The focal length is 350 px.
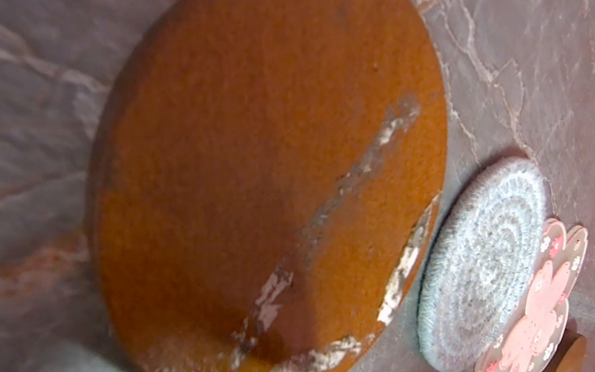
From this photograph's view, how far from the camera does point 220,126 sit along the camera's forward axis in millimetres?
69

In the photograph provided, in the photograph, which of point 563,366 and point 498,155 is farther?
point 563,366

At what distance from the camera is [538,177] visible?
0.19m

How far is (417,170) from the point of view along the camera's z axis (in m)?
0.11

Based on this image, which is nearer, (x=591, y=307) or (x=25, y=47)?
(x=25, y=47)

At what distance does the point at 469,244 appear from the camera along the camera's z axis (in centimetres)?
16.0

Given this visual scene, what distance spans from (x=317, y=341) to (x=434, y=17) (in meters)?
0.10

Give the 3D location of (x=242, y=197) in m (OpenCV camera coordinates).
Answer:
(-0.012, 0.003, 0.075)

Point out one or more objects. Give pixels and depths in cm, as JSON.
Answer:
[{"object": "glossy brown round coaster", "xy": [267, 184], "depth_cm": 7.8}]

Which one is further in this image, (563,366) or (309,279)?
(563,366)

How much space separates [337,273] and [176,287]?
47 mm

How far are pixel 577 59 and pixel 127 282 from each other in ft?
0.80

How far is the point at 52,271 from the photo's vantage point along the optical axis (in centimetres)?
6.3

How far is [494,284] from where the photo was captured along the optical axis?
0.19m

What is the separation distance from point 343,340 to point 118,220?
0.252 ft

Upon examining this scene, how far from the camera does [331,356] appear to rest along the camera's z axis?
0.349 feet

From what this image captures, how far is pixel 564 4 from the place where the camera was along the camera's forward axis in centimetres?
18.2

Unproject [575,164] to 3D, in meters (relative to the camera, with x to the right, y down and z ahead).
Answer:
(0.176, -0.011, 0.247)
